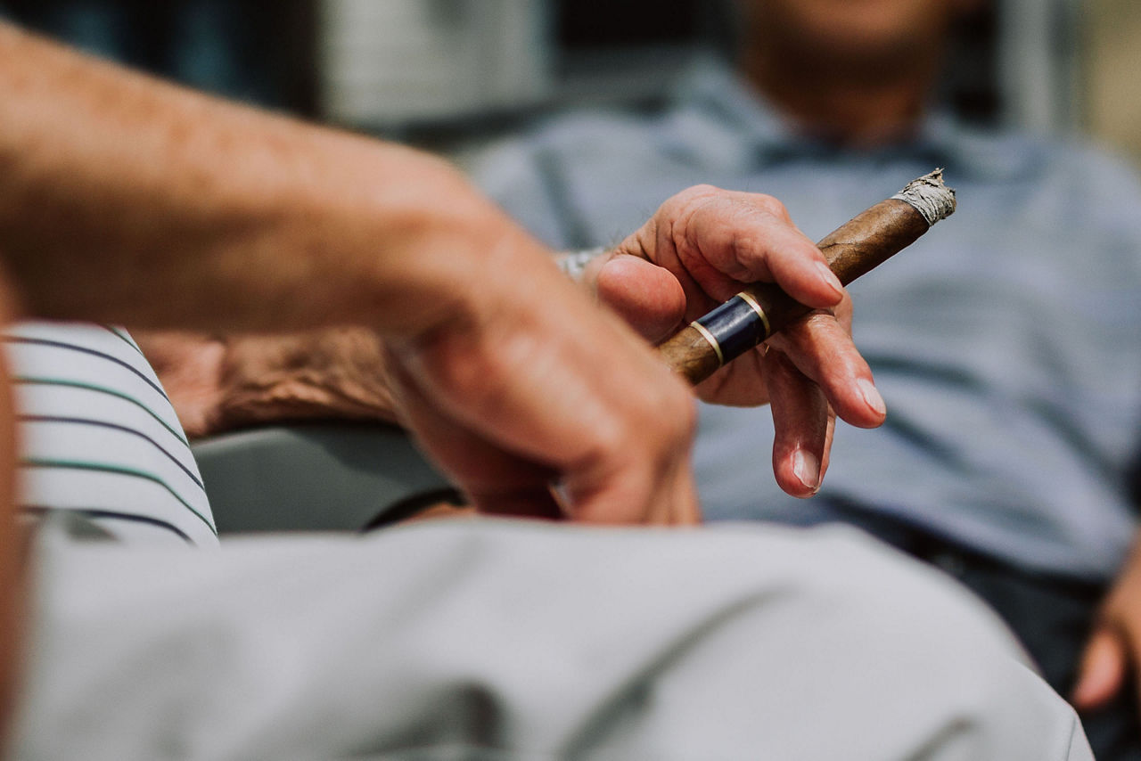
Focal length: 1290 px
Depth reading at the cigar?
16.0 in
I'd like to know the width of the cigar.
0.8 in
